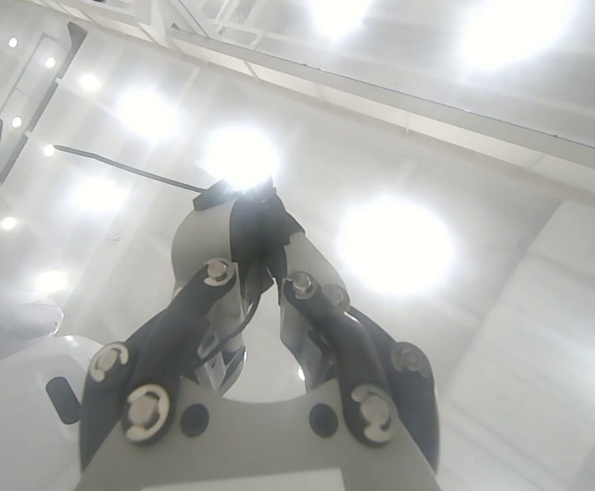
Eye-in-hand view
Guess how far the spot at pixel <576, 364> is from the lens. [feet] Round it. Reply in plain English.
It's roughly 12 feet from the lens.
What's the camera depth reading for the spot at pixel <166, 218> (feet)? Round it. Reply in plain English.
Somewhere near 14 feet.
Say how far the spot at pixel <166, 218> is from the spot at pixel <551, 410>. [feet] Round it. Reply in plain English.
approx 17 feet
